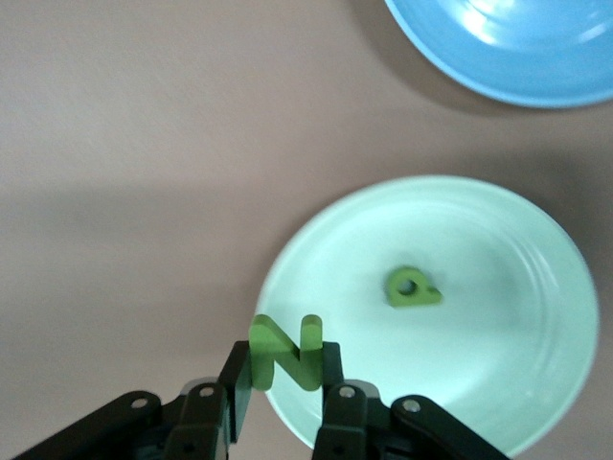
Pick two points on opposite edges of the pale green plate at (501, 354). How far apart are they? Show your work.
Actual size ≈ 19.2 cm
Opposite edges: (322, 212), (581, 385)
Apparent size = √((581 − 322)² + (385 − 212)²) = 311 px
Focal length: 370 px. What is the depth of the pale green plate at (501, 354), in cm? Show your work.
Distance from the camera = focal length × actual size / apparent size = 370 × 19.2 / 311 = 22.8 cm
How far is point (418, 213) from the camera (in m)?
0.213
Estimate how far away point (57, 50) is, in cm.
20.6
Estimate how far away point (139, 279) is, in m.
0.241
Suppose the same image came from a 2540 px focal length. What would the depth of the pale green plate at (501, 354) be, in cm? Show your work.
Distance from the camera = focal length × actual size / apparent size = 2540 × 19.2 / 311 = 156.8 cm
